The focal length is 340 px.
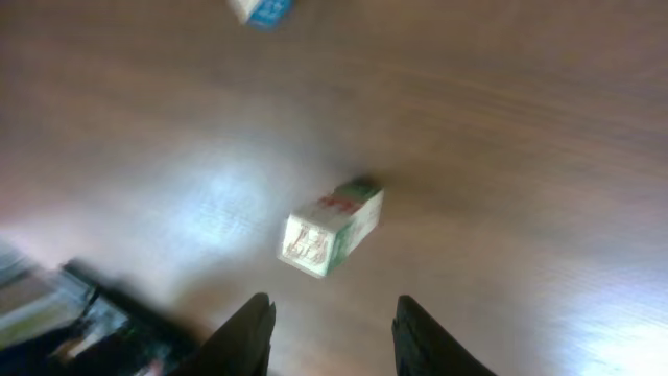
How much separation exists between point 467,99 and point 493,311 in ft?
0.501

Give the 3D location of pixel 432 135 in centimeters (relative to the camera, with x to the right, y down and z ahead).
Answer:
(7.1, -3.6, 23.6)

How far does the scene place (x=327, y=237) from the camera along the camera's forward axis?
192mm

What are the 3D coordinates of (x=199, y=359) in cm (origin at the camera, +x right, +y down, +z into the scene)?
(-2.3, 3.1, 6.0)

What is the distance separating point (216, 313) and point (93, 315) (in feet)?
0.688

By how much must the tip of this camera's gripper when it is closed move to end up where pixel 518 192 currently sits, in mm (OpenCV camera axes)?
(123, -31, 125)

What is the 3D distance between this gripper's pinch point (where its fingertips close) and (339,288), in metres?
0.214

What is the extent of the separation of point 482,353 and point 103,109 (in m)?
0.459

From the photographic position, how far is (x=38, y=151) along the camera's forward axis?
0.481 meters

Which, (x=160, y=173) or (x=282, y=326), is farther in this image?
(x=160, y=173)

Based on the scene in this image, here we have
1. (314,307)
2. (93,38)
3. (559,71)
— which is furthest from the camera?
(93,38)

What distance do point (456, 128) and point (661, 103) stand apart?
0.342 feet

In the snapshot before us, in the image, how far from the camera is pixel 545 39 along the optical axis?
196 millimetres

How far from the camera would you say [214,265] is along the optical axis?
0.368 metres

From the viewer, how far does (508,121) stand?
0.214 m

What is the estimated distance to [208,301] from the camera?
0.386 meters

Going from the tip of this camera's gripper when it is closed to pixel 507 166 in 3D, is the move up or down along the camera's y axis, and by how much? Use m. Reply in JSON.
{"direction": "up", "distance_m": 0.048}

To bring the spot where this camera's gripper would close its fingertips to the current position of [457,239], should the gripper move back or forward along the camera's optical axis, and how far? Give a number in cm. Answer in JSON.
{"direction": "forward", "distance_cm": 15.0}

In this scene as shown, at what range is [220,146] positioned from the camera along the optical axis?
32.5cm

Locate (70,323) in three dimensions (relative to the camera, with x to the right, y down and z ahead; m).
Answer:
(-0.359, 0.188, 0.462)

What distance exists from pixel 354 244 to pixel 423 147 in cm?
8.4

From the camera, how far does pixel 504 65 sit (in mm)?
208

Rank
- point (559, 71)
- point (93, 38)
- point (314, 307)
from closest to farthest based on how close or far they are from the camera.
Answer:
point (559, 71) < point (314, 307) < point (93, 38)

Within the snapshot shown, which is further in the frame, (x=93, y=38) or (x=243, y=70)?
(x=93, y=38)

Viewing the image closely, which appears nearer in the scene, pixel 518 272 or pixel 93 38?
pixel 518 272

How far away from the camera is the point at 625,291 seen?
0.677 feet

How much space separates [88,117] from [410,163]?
395 mm
